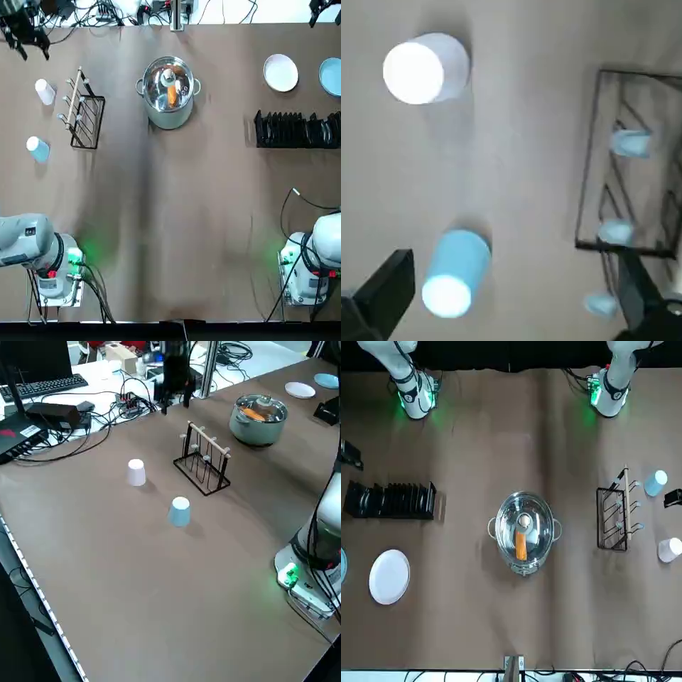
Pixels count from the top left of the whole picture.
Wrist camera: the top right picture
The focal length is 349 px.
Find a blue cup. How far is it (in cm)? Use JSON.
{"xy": [457, 273], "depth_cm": 38.7}
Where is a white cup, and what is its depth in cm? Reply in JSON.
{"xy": [424, 69], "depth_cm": 32.4}
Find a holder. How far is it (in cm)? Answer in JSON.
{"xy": [670, 166], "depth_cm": 42.9}
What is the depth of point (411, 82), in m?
0.328
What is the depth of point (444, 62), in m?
0.336
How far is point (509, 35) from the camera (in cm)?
39.5
